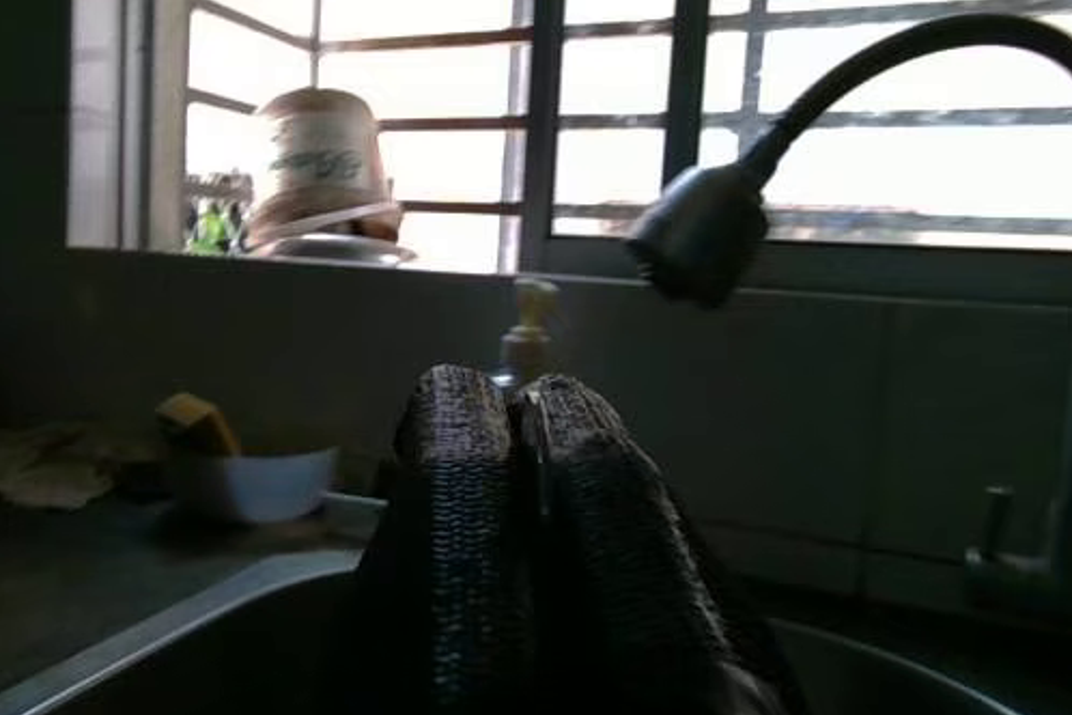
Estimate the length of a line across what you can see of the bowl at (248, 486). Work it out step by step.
True size ≈ 11.7 cm
Edges: (168, 486), (330, 486)
Size in pixels = 330 − 168 = 162 px
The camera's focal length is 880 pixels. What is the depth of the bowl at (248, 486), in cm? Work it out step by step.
Distance = focal length × true size / size in pixels = 880 × 11.7 / 162 = 63.6 cm
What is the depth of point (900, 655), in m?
0.470
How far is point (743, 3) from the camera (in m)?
0.629
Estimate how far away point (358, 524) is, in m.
0.610
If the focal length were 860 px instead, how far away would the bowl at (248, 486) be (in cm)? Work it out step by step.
Distance = focal length × true size / size in pixels = 860 × 11.7 / 162 = 62.1 cm
